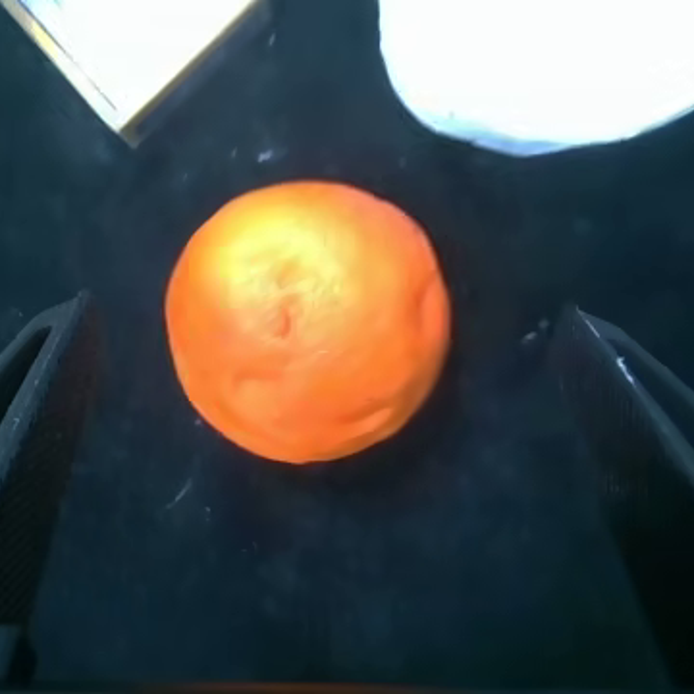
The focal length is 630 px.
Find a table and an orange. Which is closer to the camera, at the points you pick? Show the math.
Table: at (475, 577), depth ~ 19.7 cm
Orange: at (311, 320), depth ~ 13.3 cm
Depths: 13.3 < 19.7
Closer to the camera: orange
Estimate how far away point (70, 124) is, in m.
0.209
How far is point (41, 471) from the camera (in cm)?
9.9
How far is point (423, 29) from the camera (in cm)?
16.4
